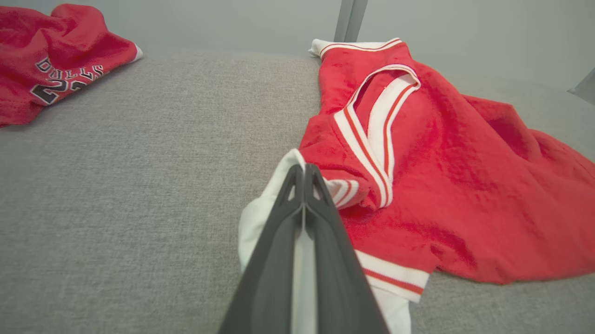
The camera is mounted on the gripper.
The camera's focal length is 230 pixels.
Between pixel x=494, y=315 and pixel x=529, y=48, the lens is nearest to pixel x=494, y=315.
Looking through the camera, pixel x=519, y=28 is about 65.3 cm away.
The segment joining pixel x=180, y=262 and pixel x=529, y=48 has a length of 109.6 cm.
In this photo, of pixel x=224, y=91 and pixel x=515, y=318, the one closer to the camera is pixel x=515, y=318.
The picture puts pixel x=532, y=271 at a depth of 13.6 cm.
The range from the camera to pixel x=180, y=262 is 12.2 cm.
